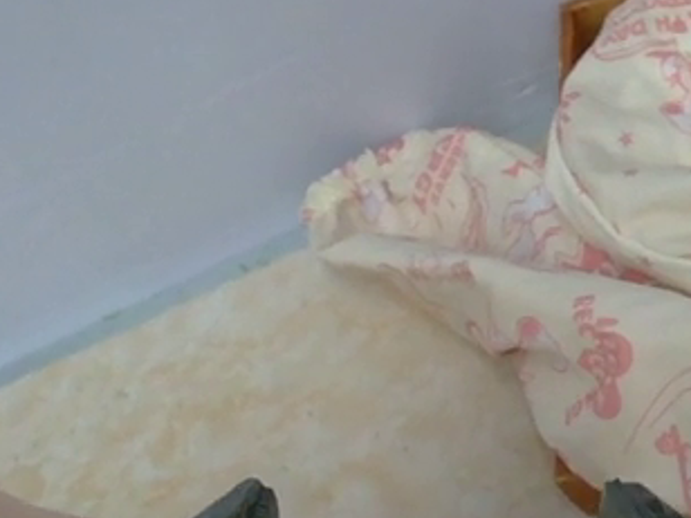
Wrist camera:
**What's the depth of pixel (611, 122) in this frame?**
16.1 inches

**What distance is pixel (164, 498) from the camera at?**
21.0 inches

**Which is closer to the camera if you compare pixel (61, 292) and pixel (440, 415)?**
Pixel (440, 415)

**Checking: how far is pixel (427, 34) from my camera right now?**
20.7 inches

**If I'm looking through this camera, how far away is pixel (84, 54)?**
20.3 inches

**Roughly how far is pixel (61, 292) from pixel (440, 415) in the actual scene?**
11.5 inches

**Please tell me the depth of pixel (232, 454) as seen from the camera.**
20.7 inches

